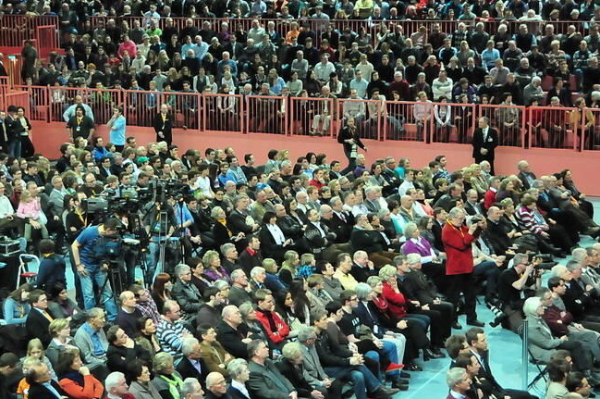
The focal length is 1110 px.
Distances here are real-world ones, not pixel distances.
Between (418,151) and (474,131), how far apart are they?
1449 mm

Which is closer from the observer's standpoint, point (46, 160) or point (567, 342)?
point (567, 342)

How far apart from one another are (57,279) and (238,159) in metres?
11.8

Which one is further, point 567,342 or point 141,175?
point 141,175

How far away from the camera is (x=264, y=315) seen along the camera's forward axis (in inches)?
474

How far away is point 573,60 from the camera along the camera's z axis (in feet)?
80.0

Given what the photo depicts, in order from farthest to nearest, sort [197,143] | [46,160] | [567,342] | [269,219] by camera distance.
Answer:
[197,143] → [46,160] → [269,219] → [567,342]

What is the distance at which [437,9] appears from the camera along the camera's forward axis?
2801 centimetres

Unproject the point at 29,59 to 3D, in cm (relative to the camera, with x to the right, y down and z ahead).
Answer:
(-700, -361, 2860)

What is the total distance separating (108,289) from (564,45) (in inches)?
572

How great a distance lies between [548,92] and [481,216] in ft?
26.5

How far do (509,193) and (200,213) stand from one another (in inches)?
196

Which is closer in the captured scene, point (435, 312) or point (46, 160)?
point (435, 312)

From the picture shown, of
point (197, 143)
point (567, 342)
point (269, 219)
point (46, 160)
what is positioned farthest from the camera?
point (197, 143)

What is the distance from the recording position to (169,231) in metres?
15.6

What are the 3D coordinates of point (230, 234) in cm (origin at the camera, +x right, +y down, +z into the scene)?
(-102, 52, 1635)

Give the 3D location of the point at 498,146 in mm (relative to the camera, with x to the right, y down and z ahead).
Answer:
(4038, -1071, 22677)

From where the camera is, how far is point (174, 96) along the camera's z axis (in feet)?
84.3

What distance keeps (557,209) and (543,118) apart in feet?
15.4

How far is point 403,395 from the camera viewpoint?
12.2 metres

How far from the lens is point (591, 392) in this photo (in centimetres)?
1230

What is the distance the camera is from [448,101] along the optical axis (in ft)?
78.3

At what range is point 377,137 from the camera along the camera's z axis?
2387cm
